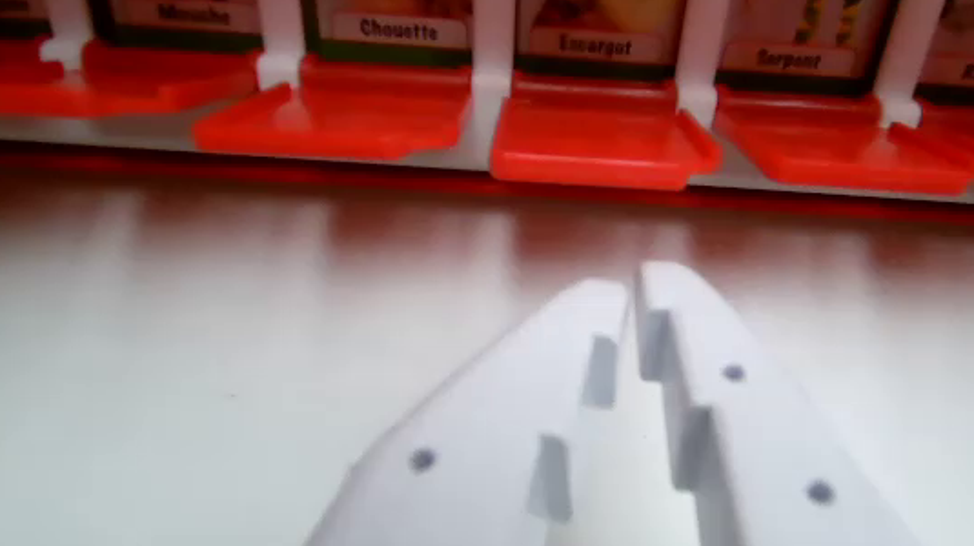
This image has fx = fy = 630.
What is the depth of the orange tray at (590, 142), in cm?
8.1
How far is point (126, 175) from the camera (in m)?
0.110
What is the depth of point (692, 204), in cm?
11.4
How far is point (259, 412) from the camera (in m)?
0.100
